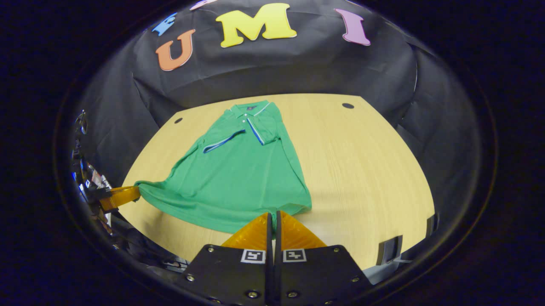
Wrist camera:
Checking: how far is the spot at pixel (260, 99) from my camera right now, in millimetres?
607 mm.
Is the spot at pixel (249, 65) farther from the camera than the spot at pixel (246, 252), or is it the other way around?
The spot at pixel (249, 65).
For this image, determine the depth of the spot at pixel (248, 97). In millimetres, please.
645 mm.
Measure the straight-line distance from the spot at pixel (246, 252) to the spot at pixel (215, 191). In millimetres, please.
242 mm.
